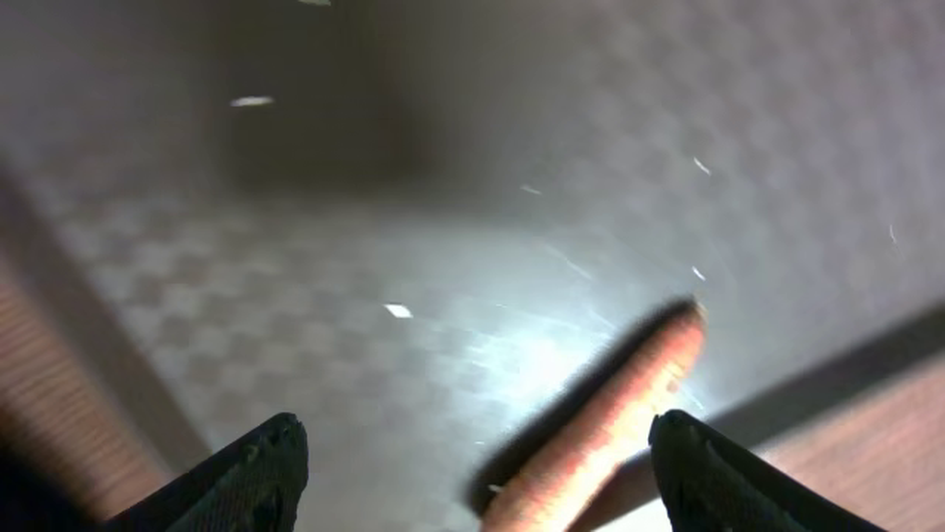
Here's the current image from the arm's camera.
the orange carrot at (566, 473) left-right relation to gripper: right
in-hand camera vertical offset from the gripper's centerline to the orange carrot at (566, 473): down: 7.9 centimeters
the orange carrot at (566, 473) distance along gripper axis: 5.8 centimeters
